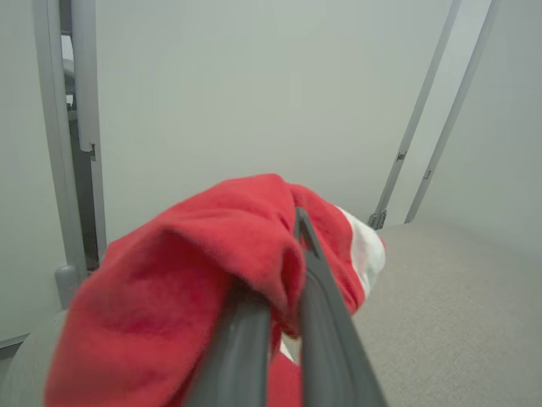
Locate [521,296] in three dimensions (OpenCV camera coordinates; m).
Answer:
(0.520, 0.194, 0.526)

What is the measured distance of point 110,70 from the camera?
485 mm

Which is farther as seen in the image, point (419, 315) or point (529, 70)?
point (529, 70)

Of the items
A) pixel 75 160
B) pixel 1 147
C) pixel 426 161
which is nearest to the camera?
pixel 1 147

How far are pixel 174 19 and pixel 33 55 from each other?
0.230 metres

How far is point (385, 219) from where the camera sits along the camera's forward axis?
124.0cm

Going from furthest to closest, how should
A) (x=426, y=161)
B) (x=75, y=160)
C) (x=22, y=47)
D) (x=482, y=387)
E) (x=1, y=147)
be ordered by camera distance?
(x=426, y=161)
(x=75, y=160)
(x=1, y=147)
(x=22, y=47)
(x=482, y=387)

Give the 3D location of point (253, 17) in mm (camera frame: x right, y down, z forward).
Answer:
(-36, -383, 558)

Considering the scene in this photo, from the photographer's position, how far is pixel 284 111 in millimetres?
708

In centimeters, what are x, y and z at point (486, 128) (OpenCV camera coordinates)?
(68.2, -23.8, 81.7)

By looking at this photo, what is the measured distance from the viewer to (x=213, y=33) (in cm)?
53.9

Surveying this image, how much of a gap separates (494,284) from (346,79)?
62.5 cm

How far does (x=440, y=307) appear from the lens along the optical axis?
460 millimetres

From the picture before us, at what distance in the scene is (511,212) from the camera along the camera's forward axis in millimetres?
766

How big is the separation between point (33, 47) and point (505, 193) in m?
1.151

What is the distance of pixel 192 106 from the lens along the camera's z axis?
58.6 cm

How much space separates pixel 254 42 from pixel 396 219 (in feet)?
3.092

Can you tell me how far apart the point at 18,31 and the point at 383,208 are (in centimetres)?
123.0

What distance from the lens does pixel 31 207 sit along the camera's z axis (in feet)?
1.682

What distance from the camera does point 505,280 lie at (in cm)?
57.3

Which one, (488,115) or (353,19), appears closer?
(353,19)

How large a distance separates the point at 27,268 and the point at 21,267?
0.010 meters
